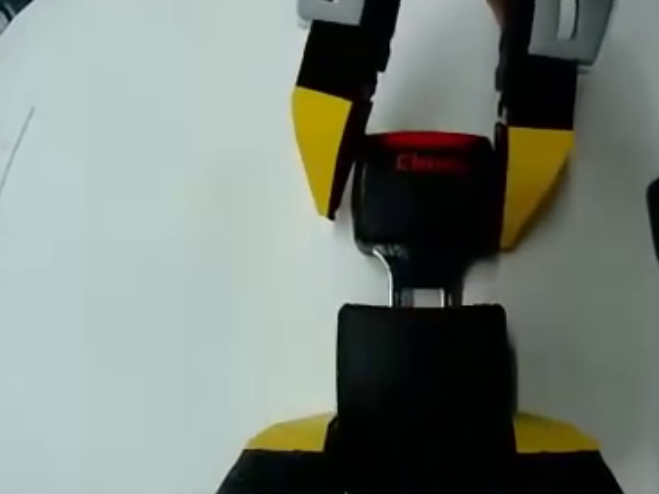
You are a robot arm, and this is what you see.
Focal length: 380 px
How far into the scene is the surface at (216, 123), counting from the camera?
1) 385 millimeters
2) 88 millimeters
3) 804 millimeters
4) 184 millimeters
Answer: 4
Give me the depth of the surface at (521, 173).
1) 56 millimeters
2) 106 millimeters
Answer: 2
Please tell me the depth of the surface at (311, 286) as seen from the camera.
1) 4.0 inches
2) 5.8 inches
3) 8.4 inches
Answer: 2
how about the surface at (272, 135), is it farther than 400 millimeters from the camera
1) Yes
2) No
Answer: 2
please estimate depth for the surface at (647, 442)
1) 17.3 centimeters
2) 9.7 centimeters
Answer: 2
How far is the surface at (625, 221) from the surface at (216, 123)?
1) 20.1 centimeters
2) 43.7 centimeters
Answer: 1
